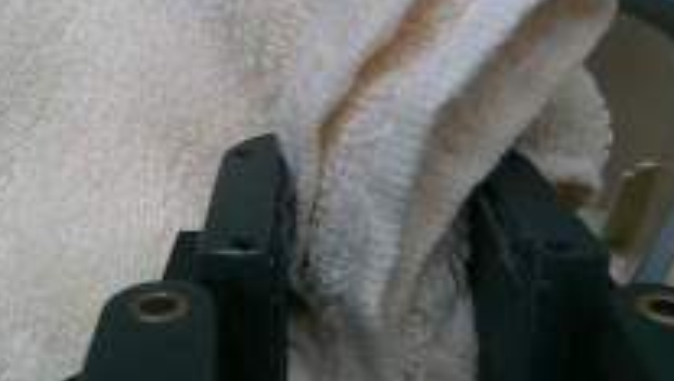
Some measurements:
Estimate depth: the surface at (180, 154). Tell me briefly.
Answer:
Roughly 102mm.
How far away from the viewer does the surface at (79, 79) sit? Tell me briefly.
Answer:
Approximately 111mm.
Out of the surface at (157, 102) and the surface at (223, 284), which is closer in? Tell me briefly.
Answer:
the surface at (223, 284)
